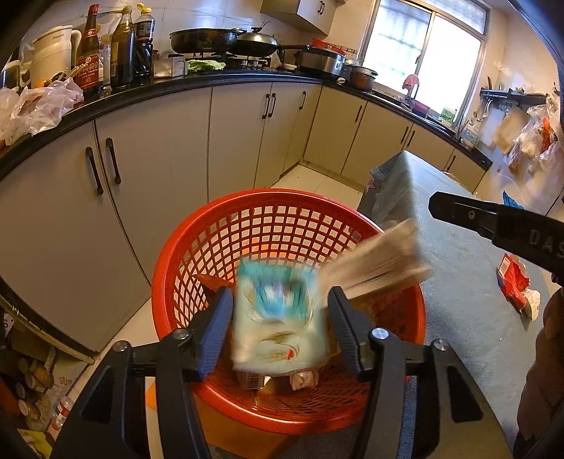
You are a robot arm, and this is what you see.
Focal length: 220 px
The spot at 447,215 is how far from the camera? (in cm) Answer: 10.7 cm
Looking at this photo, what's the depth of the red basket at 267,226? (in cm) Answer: 23.6 cm
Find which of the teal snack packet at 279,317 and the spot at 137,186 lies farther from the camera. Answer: the spot at 137,186
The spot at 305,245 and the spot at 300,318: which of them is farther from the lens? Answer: the spot at 305,245
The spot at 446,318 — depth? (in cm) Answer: 14.3 cm
